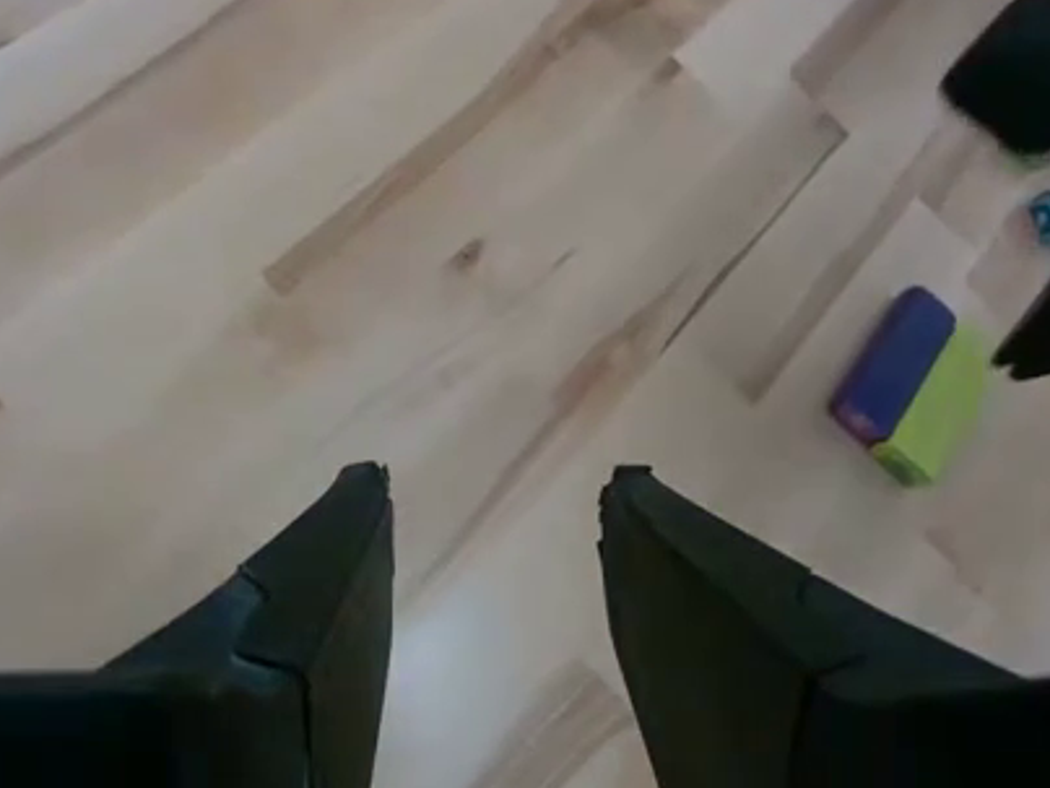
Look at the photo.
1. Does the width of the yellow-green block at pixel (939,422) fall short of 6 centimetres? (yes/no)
Yes
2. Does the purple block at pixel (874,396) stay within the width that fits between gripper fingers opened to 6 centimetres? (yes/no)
Yes
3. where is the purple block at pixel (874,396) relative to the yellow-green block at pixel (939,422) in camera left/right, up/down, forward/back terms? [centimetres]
2.9 left, 1.1 up and 0.3 back
